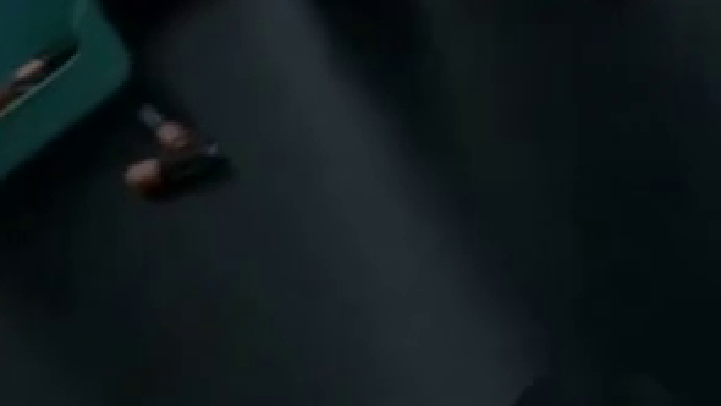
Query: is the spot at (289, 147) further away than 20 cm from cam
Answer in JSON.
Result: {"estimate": true}
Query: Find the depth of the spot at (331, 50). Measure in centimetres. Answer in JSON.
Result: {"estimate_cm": 48.1}
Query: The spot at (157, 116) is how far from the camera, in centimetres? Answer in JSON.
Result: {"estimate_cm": 49.9}
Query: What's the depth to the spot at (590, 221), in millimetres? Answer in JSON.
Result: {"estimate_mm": 328}
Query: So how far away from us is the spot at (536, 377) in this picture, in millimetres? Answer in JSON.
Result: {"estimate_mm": 292}
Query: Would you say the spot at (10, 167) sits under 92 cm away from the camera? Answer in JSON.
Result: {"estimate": true}
